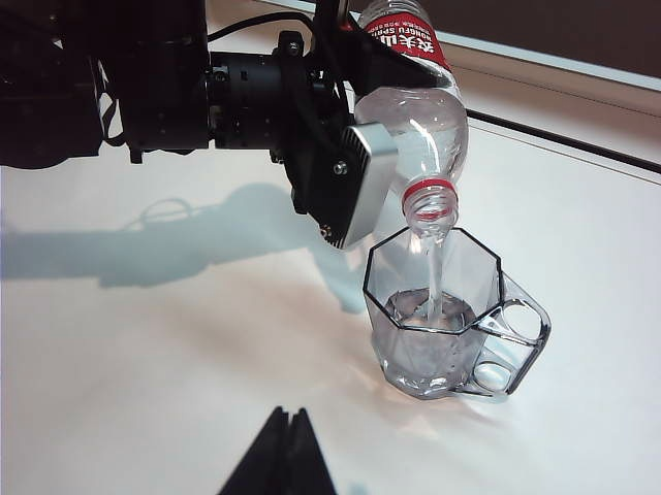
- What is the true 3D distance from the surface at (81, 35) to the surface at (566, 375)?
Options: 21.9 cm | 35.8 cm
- 35.8 cm
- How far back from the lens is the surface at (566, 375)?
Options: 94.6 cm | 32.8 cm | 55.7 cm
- 32.8 cm
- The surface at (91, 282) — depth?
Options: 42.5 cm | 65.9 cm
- 42.5 cm
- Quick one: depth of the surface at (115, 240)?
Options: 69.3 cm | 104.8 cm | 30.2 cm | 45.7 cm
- 45.7 cm
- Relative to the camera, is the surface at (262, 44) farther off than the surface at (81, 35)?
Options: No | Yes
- Yes
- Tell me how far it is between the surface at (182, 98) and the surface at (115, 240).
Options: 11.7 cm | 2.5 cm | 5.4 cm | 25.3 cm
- 25.3 cm
